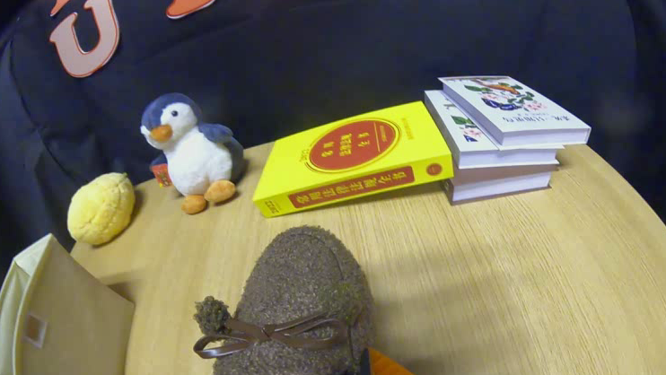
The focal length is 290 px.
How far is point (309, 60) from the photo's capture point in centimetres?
55.7

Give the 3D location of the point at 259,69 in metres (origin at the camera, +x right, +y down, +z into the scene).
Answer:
(-0.157, -0.295, 0.574)

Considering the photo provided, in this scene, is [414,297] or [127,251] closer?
[414,297]

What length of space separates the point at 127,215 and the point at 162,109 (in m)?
0.280

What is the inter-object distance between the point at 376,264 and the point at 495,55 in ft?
1.789

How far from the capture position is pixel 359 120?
18.52 inches

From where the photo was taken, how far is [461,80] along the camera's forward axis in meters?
0.471

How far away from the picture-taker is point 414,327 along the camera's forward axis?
23.2 centimetres

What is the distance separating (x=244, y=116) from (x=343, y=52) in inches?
10.88

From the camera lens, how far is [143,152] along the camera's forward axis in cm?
75.1

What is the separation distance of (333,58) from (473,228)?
18.06 inches

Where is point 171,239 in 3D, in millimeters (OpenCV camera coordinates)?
(-272, 87, 436)

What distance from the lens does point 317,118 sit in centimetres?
65.0

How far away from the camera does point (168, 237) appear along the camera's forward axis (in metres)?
0.443

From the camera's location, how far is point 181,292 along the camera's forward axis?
1.095 feet

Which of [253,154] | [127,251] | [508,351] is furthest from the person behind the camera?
[253,154]

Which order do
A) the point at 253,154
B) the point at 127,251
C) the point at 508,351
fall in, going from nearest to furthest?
the point at 508,351 → the point at 127,251 → the point at 253,154

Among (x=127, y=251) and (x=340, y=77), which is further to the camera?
(x=340, y=77)

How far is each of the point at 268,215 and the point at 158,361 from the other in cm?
27.5

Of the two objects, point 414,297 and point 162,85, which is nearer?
point 414,297

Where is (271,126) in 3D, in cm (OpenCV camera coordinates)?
(-14.4, -16.6, 67.2)

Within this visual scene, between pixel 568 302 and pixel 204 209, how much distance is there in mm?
540

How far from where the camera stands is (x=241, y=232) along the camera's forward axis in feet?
1.321
